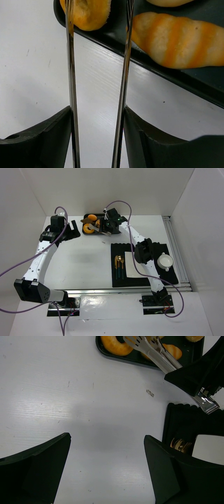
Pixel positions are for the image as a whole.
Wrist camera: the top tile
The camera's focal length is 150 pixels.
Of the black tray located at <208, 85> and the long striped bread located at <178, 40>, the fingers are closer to the long striped bread.
